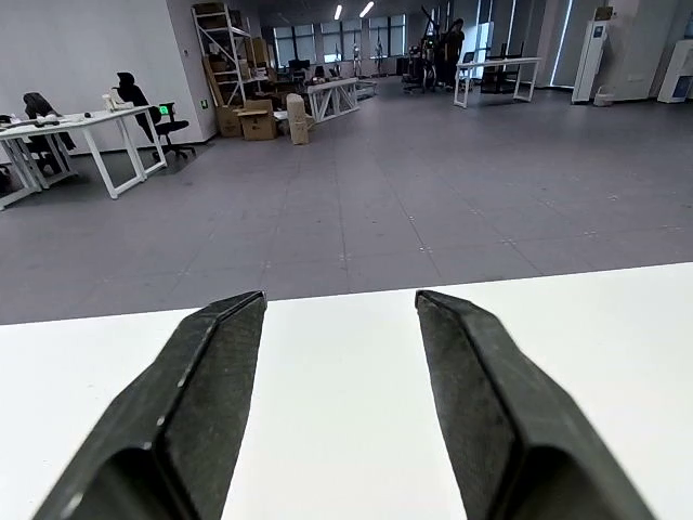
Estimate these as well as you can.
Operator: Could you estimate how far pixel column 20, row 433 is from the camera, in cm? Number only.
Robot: 29.8
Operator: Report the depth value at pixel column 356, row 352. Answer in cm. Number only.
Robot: 34.9
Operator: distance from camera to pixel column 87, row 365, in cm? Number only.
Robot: 36.3
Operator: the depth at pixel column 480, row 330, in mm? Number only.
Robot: 68
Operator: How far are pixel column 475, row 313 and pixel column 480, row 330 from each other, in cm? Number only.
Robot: 0.6
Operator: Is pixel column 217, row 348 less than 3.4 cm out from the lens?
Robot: No
